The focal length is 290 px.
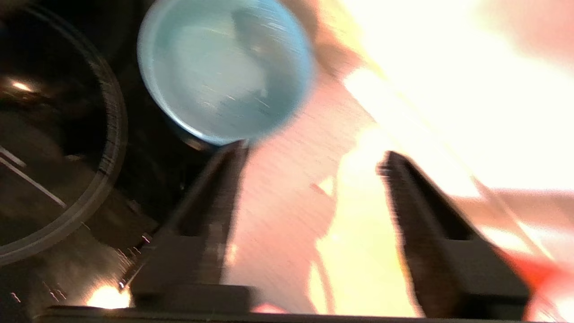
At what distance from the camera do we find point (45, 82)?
0.23 m

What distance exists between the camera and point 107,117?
24.3 cm

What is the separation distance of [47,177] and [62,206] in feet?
0.08

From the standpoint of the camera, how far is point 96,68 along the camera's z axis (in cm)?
24.4

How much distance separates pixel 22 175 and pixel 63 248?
63mm

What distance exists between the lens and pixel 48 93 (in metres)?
0.23

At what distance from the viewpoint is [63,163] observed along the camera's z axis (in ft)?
0.74

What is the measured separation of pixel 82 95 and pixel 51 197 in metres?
0.09

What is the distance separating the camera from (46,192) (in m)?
0.22

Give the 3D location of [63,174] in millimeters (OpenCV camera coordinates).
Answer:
(-176, 8, 226)

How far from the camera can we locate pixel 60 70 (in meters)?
0.24

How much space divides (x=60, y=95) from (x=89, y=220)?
10.5 cm

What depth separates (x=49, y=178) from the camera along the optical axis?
0.730 feet

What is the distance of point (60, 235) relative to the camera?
0.22 m

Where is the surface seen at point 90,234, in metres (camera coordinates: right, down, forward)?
(-0.156, 0.055, 0.228)

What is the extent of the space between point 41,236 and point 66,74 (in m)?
0.13

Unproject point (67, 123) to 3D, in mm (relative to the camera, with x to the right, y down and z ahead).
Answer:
(-178, -34, 233)

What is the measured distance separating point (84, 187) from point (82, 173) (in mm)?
11
